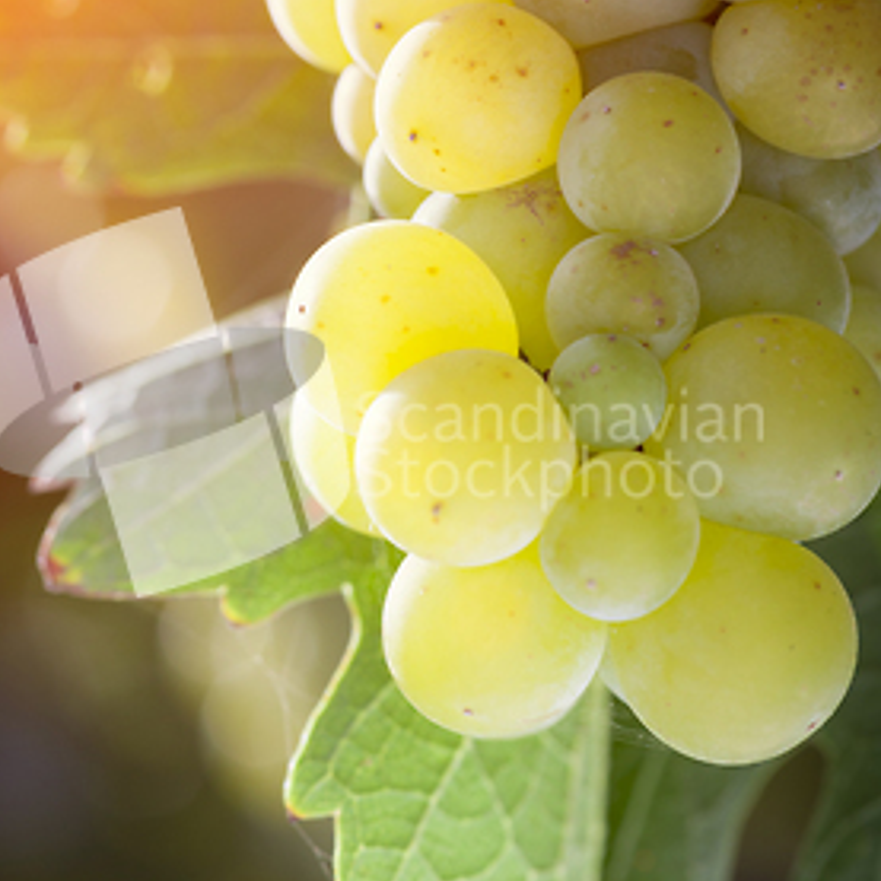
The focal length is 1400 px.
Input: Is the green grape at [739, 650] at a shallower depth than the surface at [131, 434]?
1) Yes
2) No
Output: 1) Yes
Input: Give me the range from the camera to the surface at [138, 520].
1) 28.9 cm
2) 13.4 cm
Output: 2) 13.4 cm
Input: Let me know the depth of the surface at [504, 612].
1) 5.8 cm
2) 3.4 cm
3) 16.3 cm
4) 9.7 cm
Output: 4) 9.7 cm
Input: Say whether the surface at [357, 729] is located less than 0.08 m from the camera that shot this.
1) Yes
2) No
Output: 2) No
